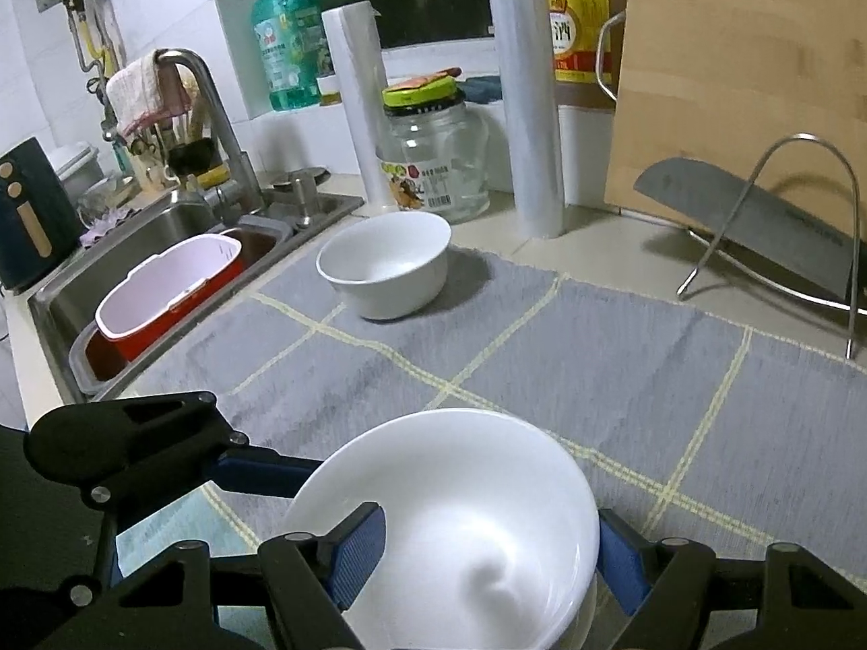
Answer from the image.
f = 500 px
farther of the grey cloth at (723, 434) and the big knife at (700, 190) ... the big knife
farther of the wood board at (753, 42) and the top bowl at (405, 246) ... the top bowl
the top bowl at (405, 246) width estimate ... 8.8 cm
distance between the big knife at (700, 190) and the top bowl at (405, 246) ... 24.7 cm
